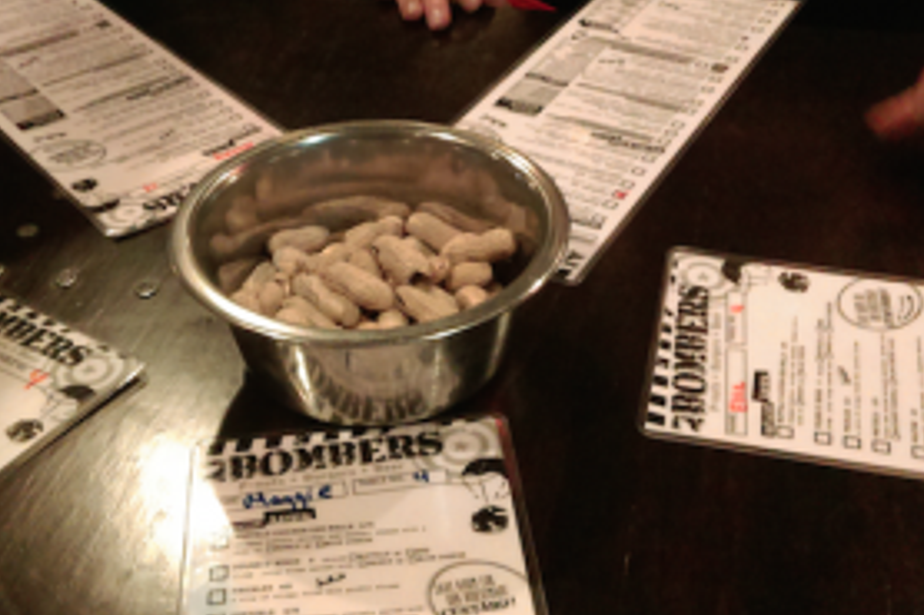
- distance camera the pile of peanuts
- 419 mm.
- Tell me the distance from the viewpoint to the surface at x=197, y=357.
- 418 mm.
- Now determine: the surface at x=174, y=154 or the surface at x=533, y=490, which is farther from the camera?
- The surface at x=174, y=154.
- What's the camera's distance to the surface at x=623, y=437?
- 382 mm.
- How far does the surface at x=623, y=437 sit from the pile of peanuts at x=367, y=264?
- 122 mm.
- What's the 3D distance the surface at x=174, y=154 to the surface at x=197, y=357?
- 153 mm.
